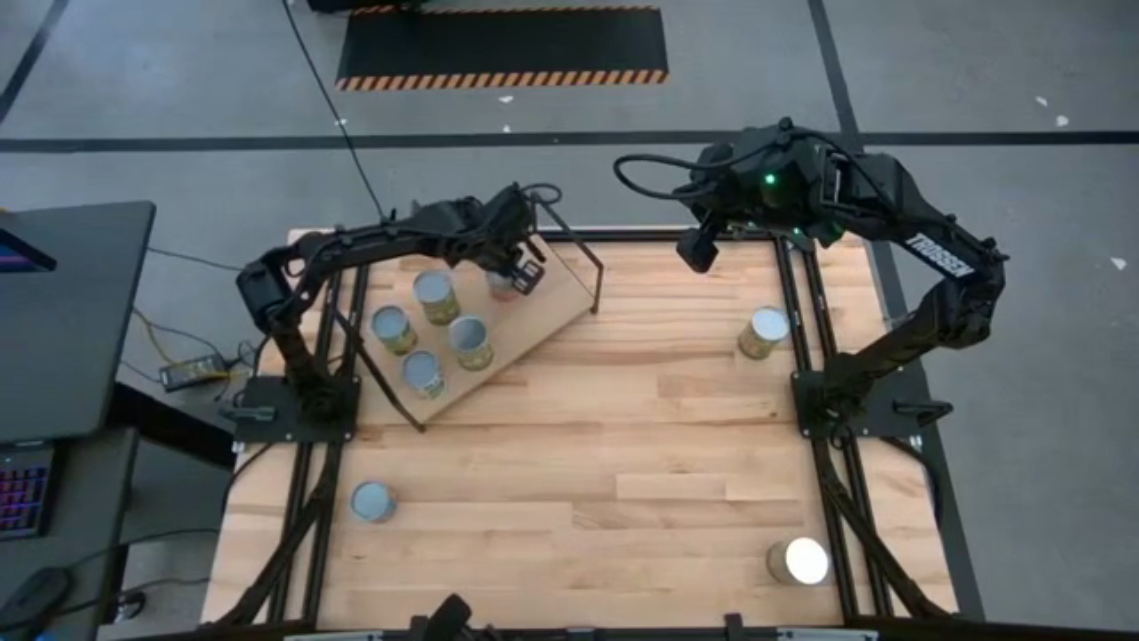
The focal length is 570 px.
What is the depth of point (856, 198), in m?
0.543
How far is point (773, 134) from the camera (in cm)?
54.7
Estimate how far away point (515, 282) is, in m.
0.952
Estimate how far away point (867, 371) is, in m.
0.856
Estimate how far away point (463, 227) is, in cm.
79.3
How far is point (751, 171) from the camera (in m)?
0.546
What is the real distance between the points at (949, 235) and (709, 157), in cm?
25.9
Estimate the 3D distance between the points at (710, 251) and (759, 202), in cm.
8.0
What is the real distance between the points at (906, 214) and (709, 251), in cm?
20.3
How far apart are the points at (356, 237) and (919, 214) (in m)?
0.641
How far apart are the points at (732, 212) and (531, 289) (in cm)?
40.0
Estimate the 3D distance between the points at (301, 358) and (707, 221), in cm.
60.4
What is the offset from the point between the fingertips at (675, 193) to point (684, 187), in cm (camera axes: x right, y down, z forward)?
0.8, -0.3, -1.9
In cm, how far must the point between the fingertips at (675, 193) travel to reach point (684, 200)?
3.8
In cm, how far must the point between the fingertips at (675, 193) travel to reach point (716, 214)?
9.0
